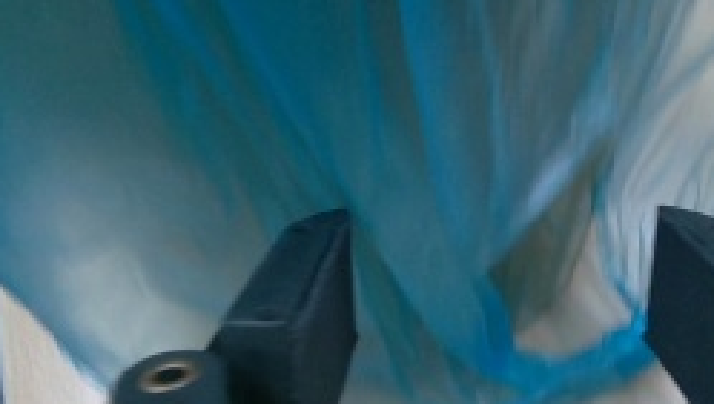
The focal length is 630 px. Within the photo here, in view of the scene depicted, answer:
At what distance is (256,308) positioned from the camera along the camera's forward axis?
7.5 centimetres

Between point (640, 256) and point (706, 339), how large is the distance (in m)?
0.13

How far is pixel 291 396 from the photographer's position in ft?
0.23

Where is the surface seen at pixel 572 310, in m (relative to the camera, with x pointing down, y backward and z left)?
(0.037, -0.201, -0.072)

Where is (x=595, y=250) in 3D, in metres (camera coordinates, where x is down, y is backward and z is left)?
(0.017, -0.208, -0.083)

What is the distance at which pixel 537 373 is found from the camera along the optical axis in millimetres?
185

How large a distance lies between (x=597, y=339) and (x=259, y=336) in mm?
153

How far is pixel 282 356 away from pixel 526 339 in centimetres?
14.4

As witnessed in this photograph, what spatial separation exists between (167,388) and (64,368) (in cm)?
17.3

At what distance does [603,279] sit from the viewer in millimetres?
207

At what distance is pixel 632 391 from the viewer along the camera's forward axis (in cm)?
18.0

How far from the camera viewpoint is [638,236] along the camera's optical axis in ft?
0.65

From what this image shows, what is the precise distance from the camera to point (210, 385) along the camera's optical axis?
0.07 meters

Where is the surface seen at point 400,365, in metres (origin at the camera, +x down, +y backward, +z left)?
(0.044, -0.169, -0.012)

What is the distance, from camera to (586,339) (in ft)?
0.64

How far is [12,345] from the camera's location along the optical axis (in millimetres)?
228
